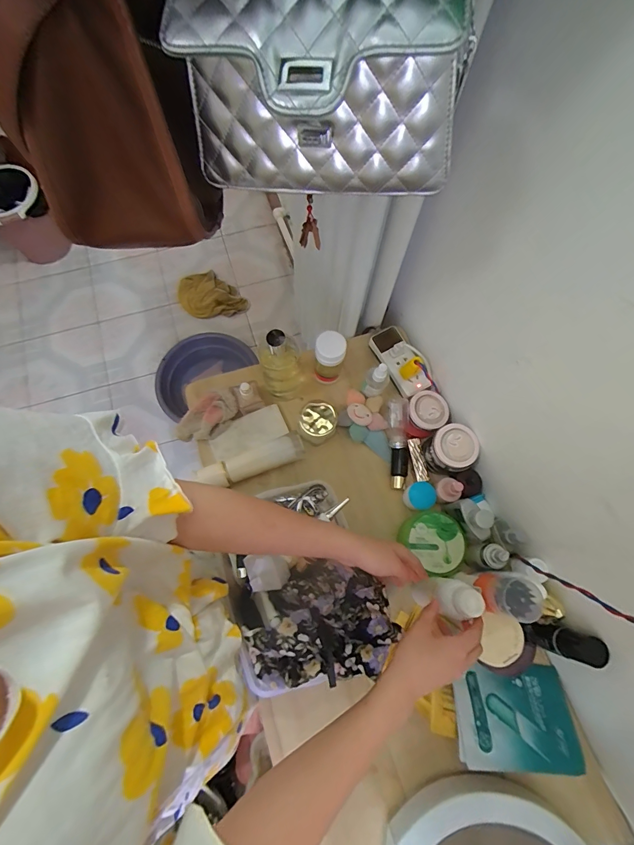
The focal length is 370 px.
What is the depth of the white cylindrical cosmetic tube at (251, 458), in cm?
64.2
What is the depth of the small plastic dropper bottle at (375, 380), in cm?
64.2
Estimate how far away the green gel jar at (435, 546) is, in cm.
61.3
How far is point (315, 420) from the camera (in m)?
0.622
